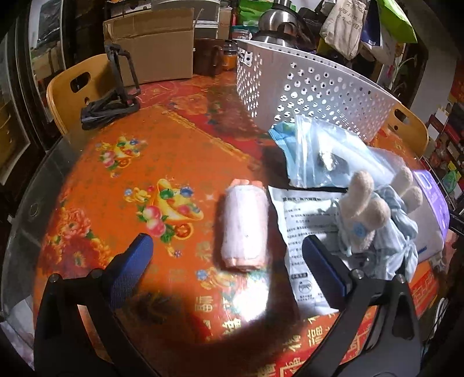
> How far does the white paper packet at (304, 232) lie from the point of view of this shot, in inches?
~5.2 in
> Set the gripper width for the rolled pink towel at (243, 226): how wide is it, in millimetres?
~35 mm
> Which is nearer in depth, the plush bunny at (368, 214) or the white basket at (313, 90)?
The plush bunny
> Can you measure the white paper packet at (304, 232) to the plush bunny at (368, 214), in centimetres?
~5.7 cm
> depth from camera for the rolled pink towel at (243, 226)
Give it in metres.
~0.122 m
